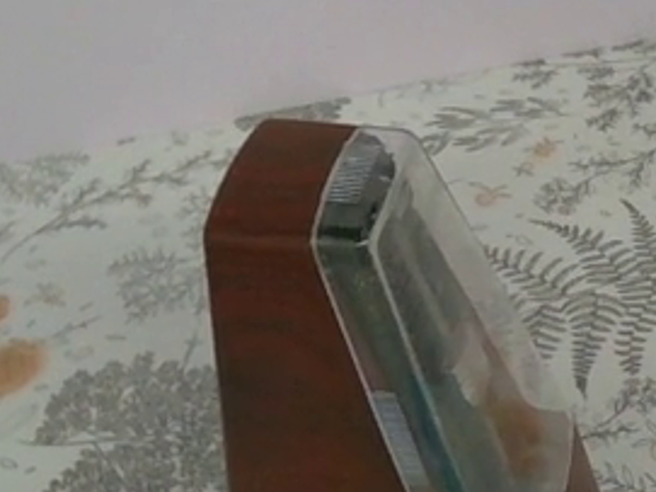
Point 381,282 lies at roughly 22 centimeters from the camera.
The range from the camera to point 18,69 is 55 centimeters.
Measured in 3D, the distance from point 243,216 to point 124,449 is 25 centimeters.
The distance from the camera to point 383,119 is 55 centimeters.
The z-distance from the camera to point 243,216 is 22 centimeters.
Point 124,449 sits 44 centimeters from the camera.
